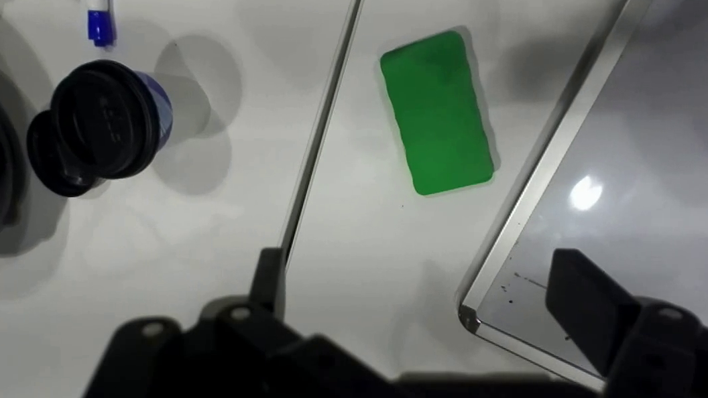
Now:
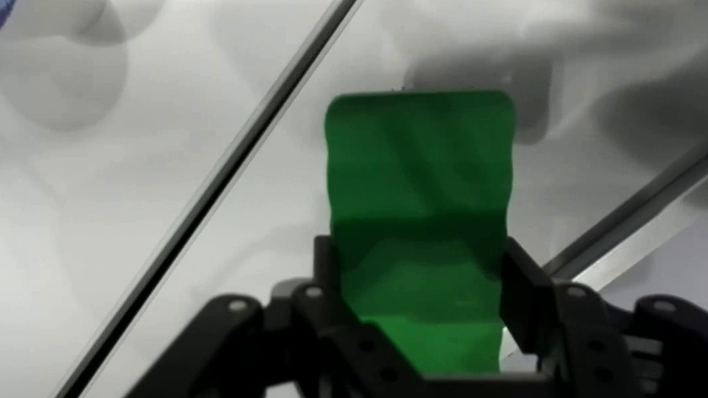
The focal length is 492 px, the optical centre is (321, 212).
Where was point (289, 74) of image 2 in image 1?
[322, 114]
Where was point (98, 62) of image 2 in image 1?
[213, 146]
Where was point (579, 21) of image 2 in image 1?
[476, 24]
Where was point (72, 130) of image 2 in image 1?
[208, 192]
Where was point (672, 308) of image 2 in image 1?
on the gripper
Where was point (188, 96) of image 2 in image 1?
[268, 148]
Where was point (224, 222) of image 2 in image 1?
[311, 219]
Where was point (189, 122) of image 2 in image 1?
[273, 164]
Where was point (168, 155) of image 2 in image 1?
[266, 188]
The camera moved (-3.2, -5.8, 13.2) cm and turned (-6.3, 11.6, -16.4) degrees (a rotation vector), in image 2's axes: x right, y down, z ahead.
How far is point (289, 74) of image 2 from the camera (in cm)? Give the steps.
Same point in image 1: (322, 114)
Lens distortion: small
Corrected for the turn = (322, 114) rotated by (6.3, -11.6, 16.4) degrees = (258, 45)
Shift in x = 258 - 289 = -31 px
Pixels from centre = 258 - 321 = -63 px
Depth = (focal length * move right - pixels from centre * move ahead) / shift = (492 * (-3.2) - (-63) * 13.2) / (-31) = (-1574.4 - (-831.6)) / (-31) = -742.8 / (-31) = 24.0 cm
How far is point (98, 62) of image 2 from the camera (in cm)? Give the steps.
Same point in image 1: (213, 146)
Lens distortion: small
Corrected for the turn = (213, 146) rotated by (6.3, -11.6, 16.4) degrees = (133, 39)
Shift in x = 133 - 98 = 35 px
Pixels from centre = 133 - 321 = -188 px
Depth = (focal length * move right - pixels from centre * move ahead) / shift = (492 * (-3.2) - (-188) * 13.2) / 35 = (-1574.4 - (-2481.6)) / 35 = 907.2 / 35 = 25.9 cm
